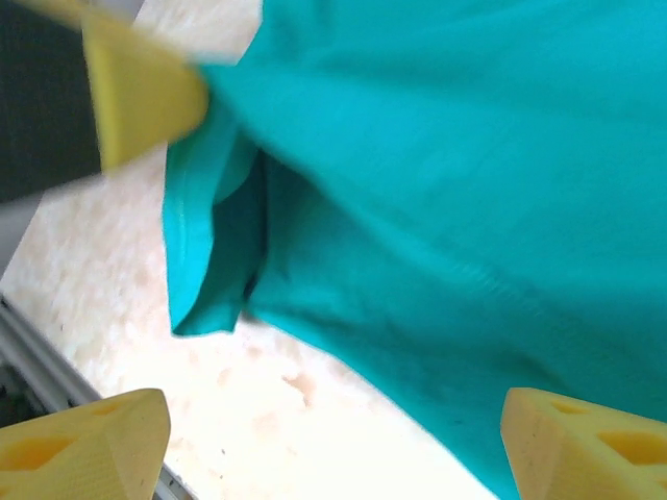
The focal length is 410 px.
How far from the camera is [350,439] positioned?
197 mm

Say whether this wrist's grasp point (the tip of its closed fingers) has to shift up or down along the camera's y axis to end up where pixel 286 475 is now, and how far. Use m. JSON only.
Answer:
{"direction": "down", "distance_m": 0.078}

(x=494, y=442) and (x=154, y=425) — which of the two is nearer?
(x=154, y=425)

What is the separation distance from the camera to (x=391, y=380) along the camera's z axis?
0.191m

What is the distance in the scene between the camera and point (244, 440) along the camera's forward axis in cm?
23.2

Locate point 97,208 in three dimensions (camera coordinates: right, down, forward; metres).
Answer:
(-0.260, -0.050, 0.448)

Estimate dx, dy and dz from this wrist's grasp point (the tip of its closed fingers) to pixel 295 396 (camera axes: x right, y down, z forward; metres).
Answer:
(-0.021, 0.042, 0.129)

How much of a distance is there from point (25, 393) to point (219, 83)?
0.404 m

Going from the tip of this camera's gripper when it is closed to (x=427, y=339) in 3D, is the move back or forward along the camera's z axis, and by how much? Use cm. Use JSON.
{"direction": "forward", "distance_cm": 9.5}

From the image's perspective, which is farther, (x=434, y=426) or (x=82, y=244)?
(x=82, y=244)

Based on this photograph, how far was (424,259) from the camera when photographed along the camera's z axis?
184 millimetres

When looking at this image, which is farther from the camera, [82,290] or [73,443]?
[82,290]

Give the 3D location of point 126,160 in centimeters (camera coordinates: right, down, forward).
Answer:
(-5.5, -2.5, 10.8)

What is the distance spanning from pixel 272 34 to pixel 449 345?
290mm

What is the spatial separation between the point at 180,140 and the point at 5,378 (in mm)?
398

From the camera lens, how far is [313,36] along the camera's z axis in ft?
1.010

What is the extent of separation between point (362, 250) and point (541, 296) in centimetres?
9.3

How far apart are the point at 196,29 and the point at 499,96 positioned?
0.397m

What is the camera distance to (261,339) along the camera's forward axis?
0.250 metres

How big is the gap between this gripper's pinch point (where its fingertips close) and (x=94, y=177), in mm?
85

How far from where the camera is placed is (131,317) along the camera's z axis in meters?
0.338

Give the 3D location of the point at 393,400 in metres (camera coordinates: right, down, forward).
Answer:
(0.027, 0.067, 0.187)

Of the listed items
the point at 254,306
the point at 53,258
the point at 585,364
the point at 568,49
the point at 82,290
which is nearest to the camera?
the point at 585,364

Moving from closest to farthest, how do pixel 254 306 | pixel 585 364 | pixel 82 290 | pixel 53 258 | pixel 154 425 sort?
pixel 154 425 → pixel 585 364 → pixel 254 306 → pixel 82 290 → pixel 53 258

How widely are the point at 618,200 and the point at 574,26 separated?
0.098 metres

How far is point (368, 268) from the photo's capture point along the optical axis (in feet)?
0.711

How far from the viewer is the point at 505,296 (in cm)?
16.7
